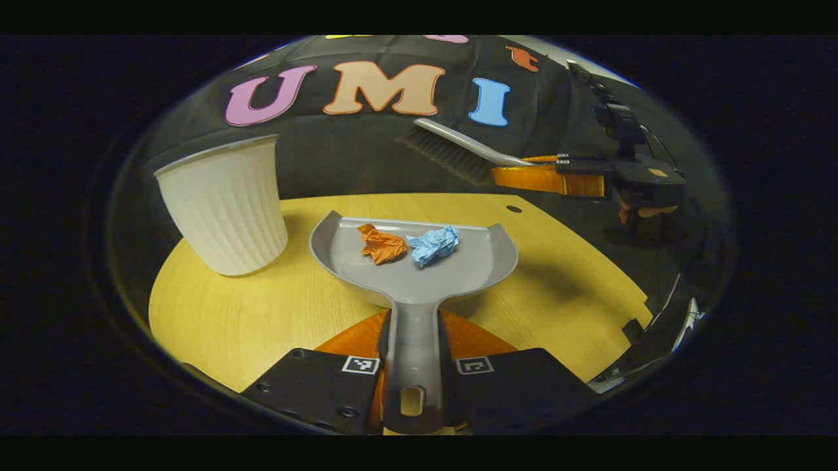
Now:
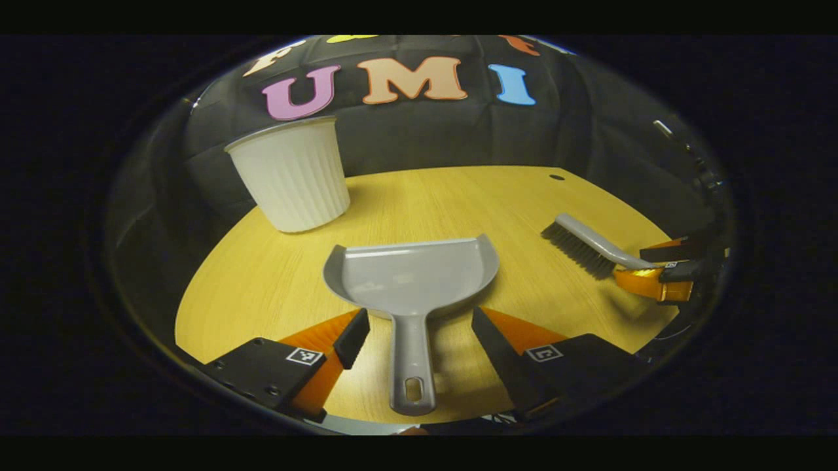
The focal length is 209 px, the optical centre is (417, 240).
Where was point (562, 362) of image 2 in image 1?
on the gripper
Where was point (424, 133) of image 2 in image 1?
[377, 154]
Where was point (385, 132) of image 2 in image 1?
[332, 149]
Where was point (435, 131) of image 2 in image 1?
[391, 152]
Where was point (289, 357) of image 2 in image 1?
on the gripper
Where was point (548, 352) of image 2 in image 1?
on the gripper
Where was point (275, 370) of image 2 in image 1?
on the gripper
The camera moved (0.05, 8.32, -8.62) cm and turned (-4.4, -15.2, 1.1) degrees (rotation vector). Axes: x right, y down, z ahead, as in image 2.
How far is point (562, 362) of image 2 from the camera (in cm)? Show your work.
Same point in image 1: it moves with the camera, so can't triangulate
Estimated depth ≈ 5.8 cm
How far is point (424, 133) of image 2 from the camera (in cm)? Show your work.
Same point in image 1: (377, 154)
Lens distortion: too large to triangulate
Estimated depth ≈ 55.7 cm
